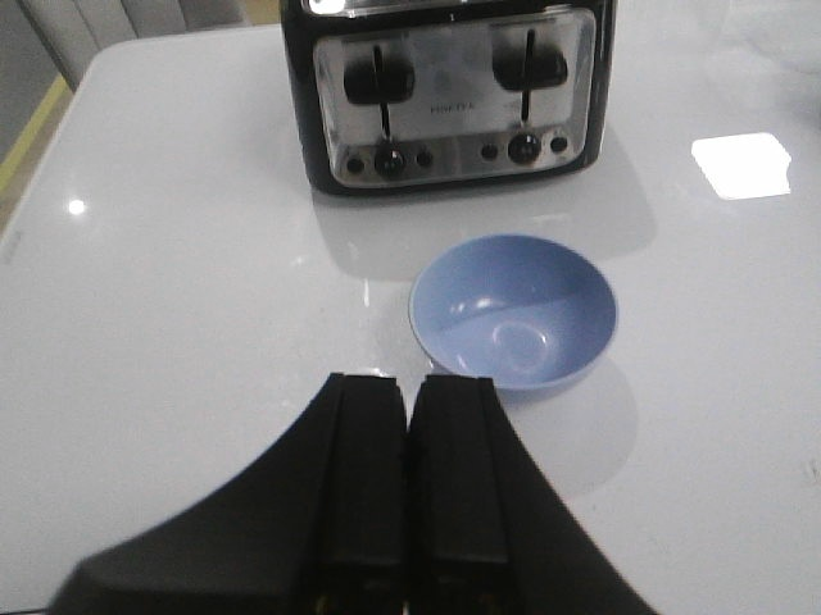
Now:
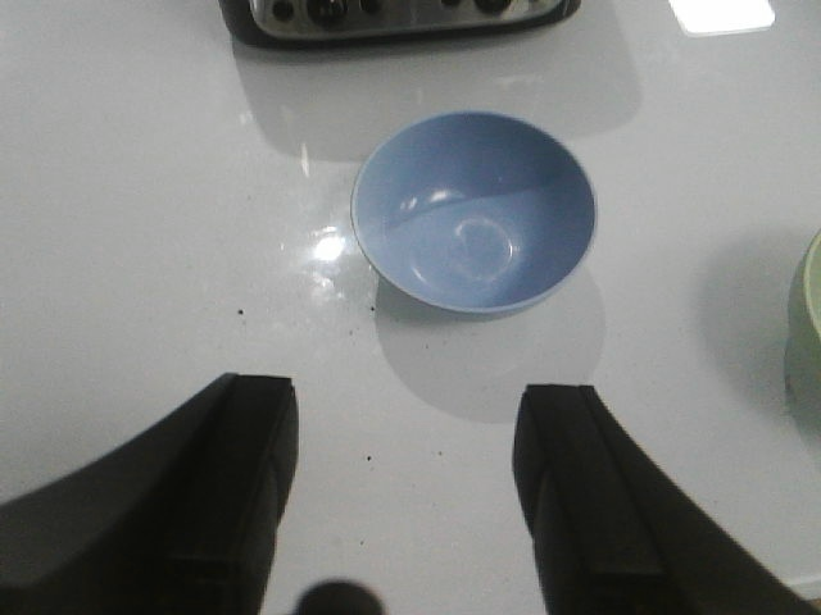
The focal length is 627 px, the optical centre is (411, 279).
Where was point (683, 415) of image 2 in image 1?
[714, 495]
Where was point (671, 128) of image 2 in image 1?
[684, 250]
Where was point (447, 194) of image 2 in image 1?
[489, 302]
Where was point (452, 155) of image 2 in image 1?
[492, 270]
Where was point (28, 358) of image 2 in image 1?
[133, 440]
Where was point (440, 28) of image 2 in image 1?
[480, 177]
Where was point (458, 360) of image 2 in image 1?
hidden
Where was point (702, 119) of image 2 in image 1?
[711, 243]
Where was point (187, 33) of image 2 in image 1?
[277, 188]
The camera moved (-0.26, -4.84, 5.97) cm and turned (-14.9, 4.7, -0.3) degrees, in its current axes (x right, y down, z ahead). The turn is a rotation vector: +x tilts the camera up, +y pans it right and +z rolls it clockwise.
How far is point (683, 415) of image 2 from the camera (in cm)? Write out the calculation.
Same point in image 1: (714, 495)
Lens distortion: small
With the camera's turn undone = (714, 495) rotated by (14.9, -4.7, 0.3) degrees = (639, 321)
Parallax in y = 321 - 415 = -94 px
Pixels from centre = 321 - 279 = 42 px
Depth = (focal length × move down - pixels from centre × move ahead) / parallax = (627 × (-4.84) - 42 × 5.97) / (-94) = (-3034.68 - 250.74) / (-94) = -3285.42 / (-94) = 35.0 cm
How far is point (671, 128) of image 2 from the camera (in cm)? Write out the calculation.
Same point in image 1: (684, 250)
Lens distortion: small
With the camera's turn undone = (684, 250) rotated by (14.9, -4.7, 0.3) degrees = (636, 86)
Parallax in y = 86 - 128 = -42 px
Pixels from centre = 86 - 279 = -193 px
Depth = (focal length × move down - pixels from centre × move ahead) / parallax = (627 × (-4.84) - (-193) × 5.97) / (-42) = (-3034.68 - (-1152.21)) / (-42) = -1882.47 / (-42) = 44.8 cm
